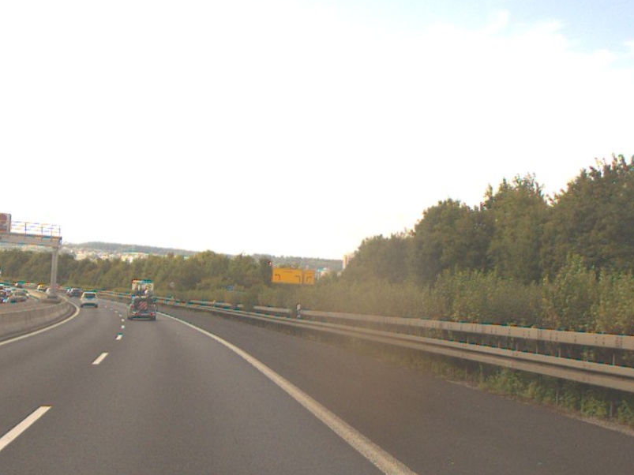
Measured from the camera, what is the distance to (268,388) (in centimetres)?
2212

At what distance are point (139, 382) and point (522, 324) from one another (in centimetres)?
741

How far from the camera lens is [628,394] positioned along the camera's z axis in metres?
19.7

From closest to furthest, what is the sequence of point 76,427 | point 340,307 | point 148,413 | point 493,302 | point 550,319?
point 76,427 < point 148,413 < point 550,319 < point 493,302 < point 340,307

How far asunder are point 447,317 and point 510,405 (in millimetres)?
11776

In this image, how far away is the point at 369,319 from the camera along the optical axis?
4323cm

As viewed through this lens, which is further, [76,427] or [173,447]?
[76,427]

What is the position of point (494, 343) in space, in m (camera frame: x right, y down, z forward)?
(3.91, 2.25, 28.42)

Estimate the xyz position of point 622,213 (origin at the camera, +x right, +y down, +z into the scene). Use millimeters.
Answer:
(17042, -1228, 72918)

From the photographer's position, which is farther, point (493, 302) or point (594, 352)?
point (493, 302)

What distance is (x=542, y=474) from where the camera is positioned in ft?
38.1

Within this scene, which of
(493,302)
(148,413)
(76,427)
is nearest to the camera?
(76,427)

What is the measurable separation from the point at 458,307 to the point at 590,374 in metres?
10.0

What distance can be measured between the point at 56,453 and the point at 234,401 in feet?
23.1

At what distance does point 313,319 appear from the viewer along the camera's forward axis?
56163 millimetres

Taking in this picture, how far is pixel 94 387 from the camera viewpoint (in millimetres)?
21859

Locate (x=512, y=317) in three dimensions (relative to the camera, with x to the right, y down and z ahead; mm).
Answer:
(4220, 1654, 27898)

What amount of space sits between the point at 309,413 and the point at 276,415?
0.75 meters

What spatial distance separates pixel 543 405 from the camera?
19.4 metres

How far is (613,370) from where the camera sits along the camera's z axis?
723 inches

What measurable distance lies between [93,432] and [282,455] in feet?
9.34

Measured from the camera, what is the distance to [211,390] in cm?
2157

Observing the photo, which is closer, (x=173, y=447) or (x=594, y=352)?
(x=173, y=447)
